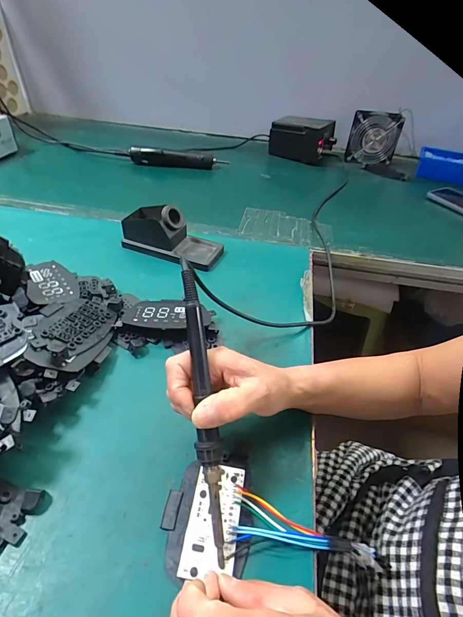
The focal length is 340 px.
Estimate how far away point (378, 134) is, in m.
0.854
